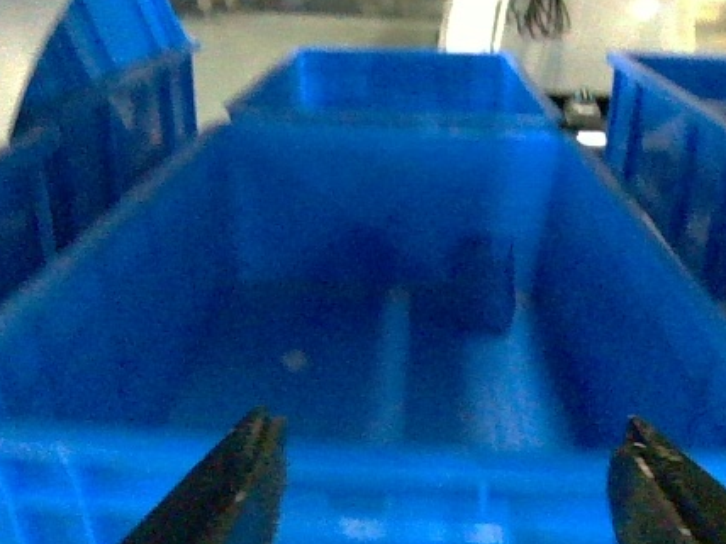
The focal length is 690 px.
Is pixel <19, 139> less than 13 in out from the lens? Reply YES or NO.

NO

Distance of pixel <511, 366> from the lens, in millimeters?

550 mm

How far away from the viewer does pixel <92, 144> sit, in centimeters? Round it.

70 cm

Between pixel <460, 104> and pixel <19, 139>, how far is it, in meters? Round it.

0.62 m

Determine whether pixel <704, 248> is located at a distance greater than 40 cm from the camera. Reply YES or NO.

YES

